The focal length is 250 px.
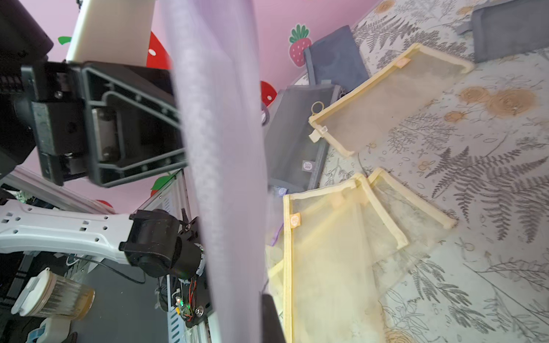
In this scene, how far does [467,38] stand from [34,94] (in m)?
0.553

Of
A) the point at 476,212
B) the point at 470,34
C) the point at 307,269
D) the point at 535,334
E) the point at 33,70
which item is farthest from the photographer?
the point at 470,34

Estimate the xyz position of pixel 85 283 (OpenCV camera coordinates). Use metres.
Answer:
(-0.539, 0.298, 0.656)

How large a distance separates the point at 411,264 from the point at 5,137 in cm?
41.3

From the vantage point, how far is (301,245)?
38.1 centimetres

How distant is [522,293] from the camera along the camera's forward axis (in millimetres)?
246

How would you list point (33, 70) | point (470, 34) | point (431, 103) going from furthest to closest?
point (470, 34) > point (431, 103) > point (33, 70)

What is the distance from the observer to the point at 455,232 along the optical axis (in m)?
0.295

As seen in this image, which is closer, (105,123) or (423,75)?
(105,123)

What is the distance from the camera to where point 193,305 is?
0.407 metres

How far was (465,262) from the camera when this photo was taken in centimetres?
27.7

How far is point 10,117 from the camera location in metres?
0.176

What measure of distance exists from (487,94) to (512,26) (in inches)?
4.69

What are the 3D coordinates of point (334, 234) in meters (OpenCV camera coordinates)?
(0.084, 0.084, 0.364)

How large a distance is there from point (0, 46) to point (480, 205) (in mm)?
447

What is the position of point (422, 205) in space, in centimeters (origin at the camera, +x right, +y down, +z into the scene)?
(18.2, 3.9, 32.4)

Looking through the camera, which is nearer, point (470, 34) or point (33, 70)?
point (33, 70)

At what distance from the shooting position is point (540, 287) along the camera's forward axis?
24.3cm

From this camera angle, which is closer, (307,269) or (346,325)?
(346,325)

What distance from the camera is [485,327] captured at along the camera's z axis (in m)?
0.246

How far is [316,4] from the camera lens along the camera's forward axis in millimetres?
604

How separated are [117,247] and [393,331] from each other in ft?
1.183

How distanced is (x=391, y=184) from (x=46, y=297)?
73.1cm
